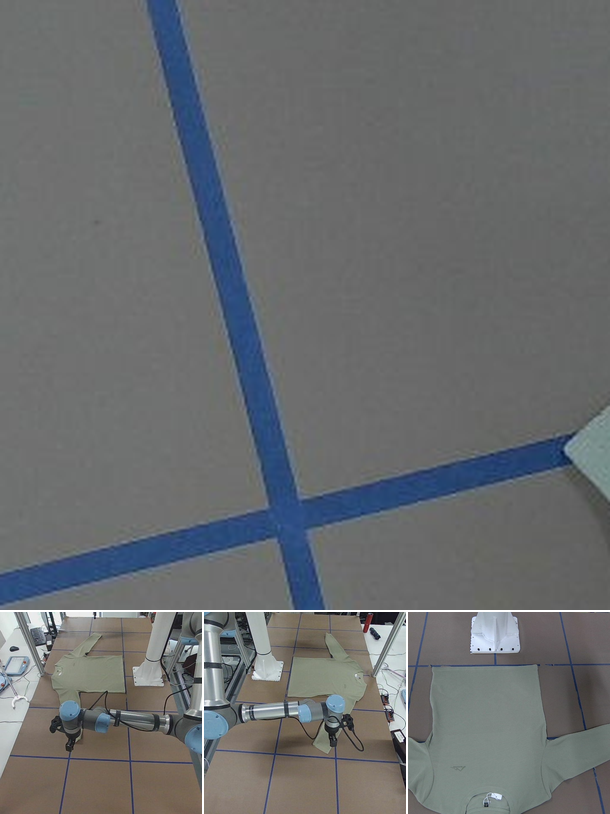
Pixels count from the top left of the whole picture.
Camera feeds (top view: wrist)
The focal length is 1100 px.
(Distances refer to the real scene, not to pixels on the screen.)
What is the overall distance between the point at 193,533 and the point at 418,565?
7.7cm

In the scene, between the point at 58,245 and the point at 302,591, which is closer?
the point at 302,591

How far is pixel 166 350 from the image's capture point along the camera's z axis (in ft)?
1.248

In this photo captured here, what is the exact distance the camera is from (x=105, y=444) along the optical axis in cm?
37.6

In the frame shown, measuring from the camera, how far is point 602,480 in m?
0.361

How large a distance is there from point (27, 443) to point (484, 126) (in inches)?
7.47

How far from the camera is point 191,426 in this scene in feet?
1.233

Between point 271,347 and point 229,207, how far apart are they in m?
0.050

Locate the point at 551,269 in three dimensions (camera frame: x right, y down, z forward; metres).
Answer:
(0.085, -0.012, 0.377)

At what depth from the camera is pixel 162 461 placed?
0.374m

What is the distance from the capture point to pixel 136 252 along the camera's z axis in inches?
15.21

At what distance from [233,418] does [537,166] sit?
0.445ft

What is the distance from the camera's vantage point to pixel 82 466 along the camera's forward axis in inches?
14.79

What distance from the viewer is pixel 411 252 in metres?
0.381

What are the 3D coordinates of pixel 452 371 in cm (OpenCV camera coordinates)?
(5.0, 2.3, 37.3)

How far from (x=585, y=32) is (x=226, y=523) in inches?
8.27

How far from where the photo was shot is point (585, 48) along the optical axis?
388 mm

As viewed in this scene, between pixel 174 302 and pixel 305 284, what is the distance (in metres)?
0.045

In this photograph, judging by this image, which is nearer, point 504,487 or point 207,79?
point 504,487

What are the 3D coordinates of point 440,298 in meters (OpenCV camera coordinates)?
(0.046, -0.002, 0.378)

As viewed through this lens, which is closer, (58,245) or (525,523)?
(525,523)
